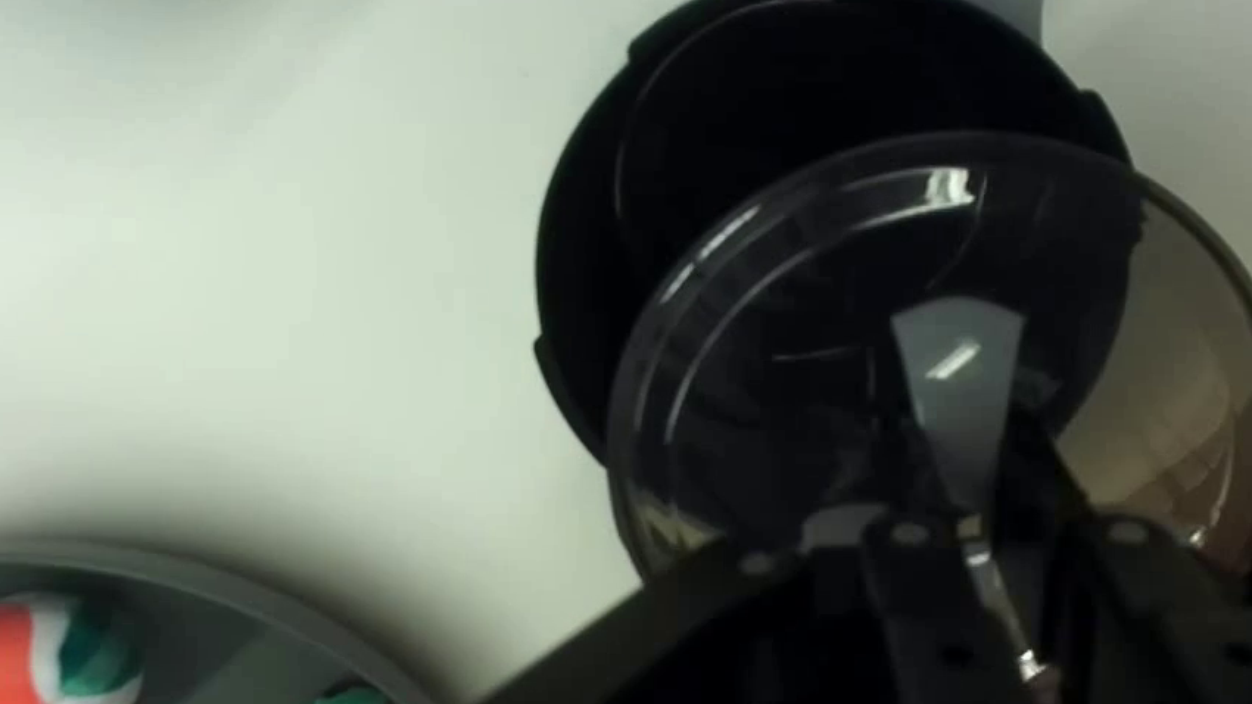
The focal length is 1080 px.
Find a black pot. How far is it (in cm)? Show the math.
Location: (734, 97)
Endpoints: (536, 290), (1009, 25)
Size in the image = √((1009 − 536)² + (290 − 25)²) = 542 px
True size ≈ 9.7 cm
Distance = focal length × true size / size in the image = 1080 × 9.7 / 542 = 19.3 cm
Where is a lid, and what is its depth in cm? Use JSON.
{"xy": [748, 393], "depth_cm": 18.0}
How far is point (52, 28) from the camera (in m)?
0.258
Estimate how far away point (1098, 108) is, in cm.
19.1
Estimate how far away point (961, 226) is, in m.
0.170
